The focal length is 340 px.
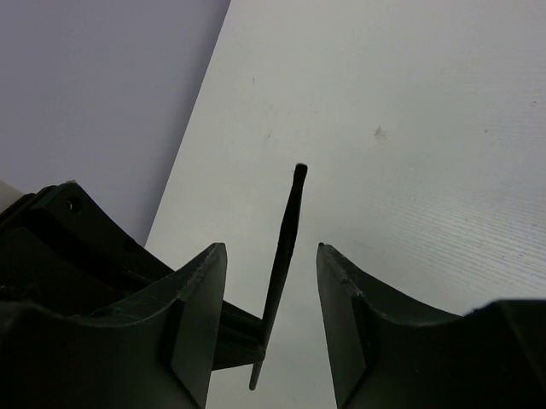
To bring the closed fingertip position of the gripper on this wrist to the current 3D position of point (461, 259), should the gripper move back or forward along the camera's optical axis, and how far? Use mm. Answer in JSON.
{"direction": "forward", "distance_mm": 140}

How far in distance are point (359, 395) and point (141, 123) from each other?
731mm

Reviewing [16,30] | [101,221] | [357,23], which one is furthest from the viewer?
[16,30]

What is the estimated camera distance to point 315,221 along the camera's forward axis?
16.39 inches

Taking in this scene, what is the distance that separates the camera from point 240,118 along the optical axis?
0.591 meters

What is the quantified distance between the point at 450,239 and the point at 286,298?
20.5 centimetres

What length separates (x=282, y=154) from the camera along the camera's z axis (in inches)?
19.25

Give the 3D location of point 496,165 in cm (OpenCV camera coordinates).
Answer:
(19.6, -3.2, 28.8)

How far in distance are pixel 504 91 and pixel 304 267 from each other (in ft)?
0.885

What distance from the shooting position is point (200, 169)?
0.649 m

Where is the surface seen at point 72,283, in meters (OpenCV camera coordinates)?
(-0.080, 0.033, 0.135)

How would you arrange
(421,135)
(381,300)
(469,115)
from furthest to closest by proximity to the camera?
(421,135) → (469,115) → (381,300)

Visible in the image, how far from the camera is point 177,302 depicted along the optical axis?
0.268 ft

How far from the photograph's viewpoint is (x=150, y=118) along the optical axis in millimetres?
720

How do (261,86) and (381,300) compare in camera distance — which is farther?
(261,86)

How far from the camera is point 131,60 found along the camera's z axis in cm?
66.8

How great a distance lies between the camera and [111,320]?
0.206 feet

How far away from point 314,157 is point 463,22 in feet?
0.701

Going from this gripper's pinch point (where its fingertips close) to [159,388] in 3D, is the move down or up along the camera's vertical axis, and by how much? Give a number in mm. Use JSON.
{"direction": "down", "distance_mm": 17}

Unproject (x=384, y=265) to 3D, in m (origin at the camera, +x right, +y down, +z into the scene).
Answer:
(0.115, 0.063, 0.339)

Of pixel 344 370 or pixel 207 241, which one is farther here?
pixel 207 241

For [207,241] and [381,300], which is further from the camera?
[207,241]

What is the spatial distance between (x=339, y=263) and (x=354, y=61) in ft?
1.269

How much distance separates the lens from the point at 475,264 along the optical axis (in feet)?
0.922

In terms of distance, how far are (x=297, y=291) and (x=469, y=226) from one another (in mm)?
204

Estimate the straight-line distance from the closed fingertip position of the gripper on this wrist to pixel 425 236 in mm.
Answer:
223

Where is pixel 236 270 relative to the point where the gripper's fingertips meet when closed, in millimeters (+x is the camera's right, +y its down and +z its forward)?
(-49, 79, 352)
